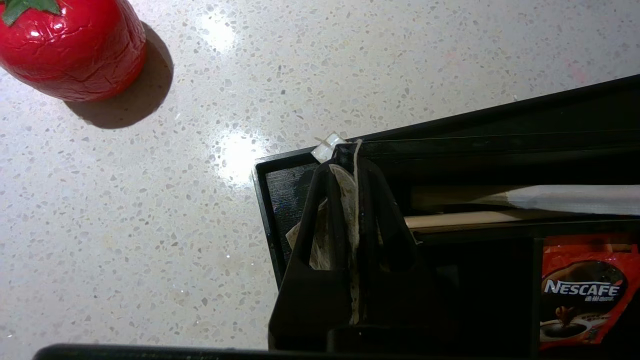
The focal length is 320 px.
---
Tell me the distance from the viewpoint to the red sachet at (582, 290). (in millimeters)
I'd estimate 153 millimeters.
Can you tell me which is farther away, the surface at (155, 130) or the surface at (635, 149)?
The surface at (155, 130) is further away.
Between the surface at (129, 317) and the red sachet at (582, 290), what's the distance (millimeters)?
Close to 246 millimeters.
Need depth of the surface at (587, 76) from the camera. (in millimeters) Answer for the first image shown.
Roughly 228 millimeters.
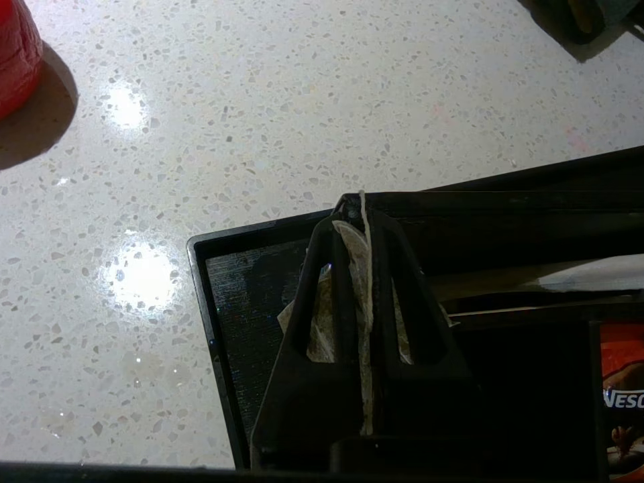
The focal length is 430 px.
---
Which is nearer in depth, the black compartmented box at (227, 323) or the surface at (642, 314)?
Should be the surface at (642, 314).
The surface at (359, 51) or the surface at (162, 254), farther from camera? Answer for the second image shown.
The surface at (359, 51) is farther.
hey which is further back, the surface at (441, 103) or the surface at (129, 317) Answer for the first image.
The surface at (441, 103) is further away.
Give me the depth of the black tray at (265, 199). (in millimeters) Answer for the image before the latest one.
Approximately 198 millimeters.
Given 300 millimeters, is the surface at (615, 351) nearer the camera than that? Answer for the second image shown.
yes
